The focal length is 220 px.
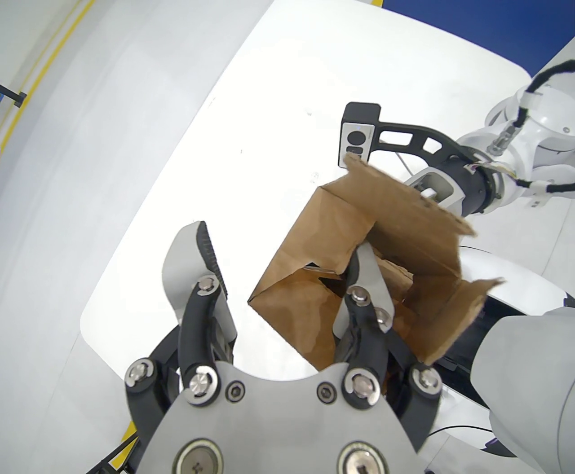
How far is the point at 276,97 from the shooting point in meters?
0.45

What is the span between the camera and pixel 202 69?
1350 millimetres

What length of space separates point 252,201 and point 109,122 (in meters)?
1.72

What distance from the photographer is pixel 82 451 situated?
4.248 ft

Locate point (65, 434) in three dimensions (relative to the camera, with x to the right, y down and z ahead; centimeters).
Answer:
(-154.1, 137.8, 133.0)

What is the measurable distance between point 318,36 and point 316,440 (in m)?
0.64

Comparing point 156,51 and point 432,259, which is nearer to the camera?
point 432,259

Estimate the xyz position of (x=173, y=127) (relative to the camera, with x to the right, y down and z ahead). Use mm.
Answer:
(-681, -739, 1343)

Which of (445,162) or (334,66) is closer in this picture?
(445,162)

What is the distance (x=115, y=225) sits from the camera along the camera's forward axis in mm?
1357

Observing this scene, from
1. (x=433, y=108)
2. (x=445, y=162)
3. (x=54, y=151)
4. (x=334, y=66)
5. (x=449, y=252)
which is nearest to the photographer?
(x=449, y=252)

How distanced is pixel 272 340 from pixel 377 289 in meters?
0.34

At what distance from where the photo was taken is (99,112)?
4.844ft

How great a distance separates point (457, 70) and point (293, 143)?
13.87 inches

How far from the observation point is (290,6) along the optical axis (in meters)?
0.46

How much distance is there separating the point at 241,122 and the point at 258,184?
0.15 metres

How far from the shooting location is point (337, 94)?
42.5 centimetres

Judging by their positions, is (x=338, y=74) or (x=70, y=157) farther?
(x=70, y=157)

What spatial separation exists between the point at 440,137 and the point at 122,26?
2.54m

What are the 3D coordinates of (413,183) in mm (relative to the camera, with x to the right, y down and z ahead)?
(118, -53, 186)

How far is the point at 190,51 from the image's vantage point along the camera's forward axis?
1.39 meters

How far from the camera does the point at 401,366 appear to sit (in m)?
0.08

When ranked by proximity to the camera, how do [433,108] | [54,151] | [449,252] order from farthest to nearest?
[54,151]
[433,108]
[449,252]
